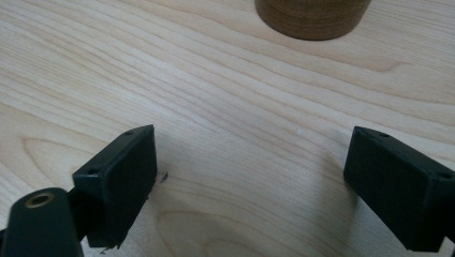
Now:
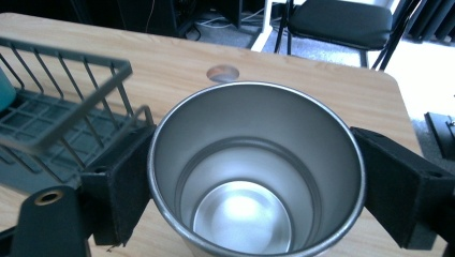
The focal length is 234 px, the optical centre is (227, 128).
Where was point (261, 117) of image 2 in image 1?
out of view
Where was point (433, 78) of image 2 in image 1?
out of view
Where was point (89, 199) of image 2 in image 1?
on the gripper
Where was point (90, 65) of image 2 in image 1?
out of view
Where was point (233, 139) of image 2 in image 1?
out of view
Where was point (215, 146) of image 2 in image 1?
out of view
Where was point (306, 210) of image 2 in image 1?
out of view
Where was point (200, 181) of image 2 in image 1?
out of view
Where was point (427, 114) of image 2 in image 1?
out of view
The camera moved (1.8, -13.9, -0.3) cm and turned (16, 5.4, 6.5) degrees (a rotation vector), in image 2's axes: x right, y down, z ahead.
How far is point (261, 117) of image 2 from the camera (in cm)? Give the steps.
Match in image 1: out of view, so can't triangulate
Estimated depth ≈ 11.5 cm
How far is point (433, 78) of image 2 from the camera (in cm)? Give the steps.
Match in image 1: out of view, so can't triangulate
Estimated depth ≈ 142.8 cm
